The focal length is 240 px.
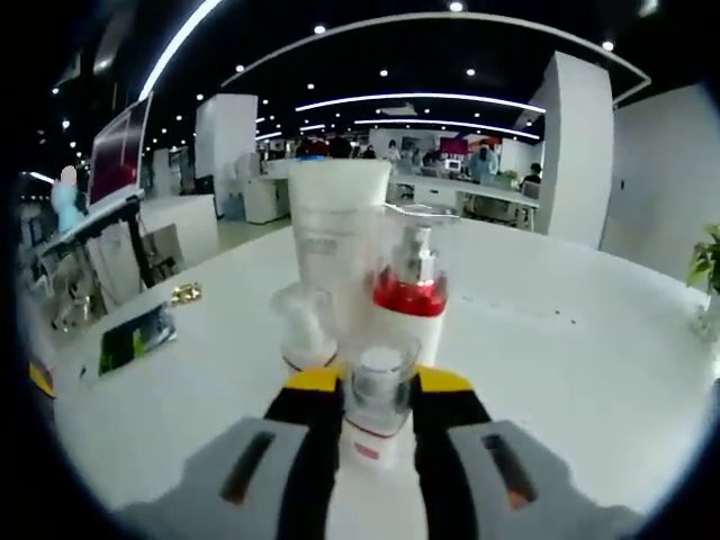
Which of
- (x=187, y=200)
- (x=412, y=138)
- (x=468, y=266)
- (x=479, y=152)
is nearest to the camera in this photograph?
(x=468, y=266)

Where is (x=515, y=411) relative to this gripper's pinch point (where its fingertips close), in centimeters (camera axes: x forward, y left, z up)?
(3.1, -11.8, -8.1)

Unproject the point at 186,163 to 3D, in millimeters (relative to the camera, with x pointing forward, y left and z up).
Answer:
(3576, 4177, 2200)

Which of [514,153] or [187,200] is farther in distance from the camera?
[514,153]

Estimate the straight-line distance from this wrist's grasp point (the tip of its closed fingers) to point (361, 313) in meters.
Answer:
0.034

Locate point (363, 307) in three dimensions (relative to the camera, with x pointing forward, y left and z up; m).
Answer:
(0.128, 0.007, -0.024)

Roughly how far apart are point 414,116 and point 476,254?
220.68 inches

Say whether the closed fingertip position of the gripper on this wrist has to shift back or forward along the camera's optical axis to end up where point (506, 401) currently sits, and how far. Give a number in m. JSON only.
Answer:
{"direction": "forward", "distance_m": 0.043}

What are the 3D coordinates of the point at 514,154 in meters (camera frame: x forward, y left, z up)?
(4.362, -3.206, 2.525)

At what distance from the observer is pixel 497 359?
223mm

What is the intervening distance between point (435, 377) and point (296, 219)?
0.352ft

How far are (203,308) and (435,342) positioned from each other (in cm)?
33.2

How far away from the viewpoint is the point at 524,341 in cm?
24.6

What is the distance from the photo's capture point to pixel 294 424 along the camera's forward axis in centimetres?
5.5

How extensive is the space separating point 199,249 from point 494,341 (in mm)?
2049

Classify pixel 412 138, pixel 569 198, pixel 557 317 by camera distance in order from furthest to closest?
pixel 412 138 → pixel 569 198 → pixel 557 317

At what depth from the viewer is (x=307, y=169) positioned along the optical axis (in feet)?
0.375

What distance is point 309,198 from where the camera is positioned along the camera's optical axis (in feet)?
0.385

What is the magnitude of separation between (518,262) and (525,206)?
1.814 meters

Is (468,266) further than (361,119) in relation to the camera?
No

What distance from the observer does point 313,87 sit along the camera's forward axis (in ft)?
12.473

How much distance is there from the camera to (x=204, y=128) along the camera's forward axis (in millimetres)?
3129

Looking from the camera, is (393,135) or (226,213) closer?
(226,213)

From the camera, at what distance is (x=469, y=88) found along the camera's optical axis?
327.9cm

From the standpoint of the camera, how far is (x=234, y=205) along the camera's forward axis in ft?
11.724

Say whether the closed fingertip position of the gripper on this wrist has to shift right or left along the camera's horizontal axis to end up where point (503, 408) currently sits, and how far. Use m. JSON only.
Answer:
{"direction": "right", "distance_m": 0.105}

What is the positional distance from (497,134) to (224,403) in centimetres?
614.3
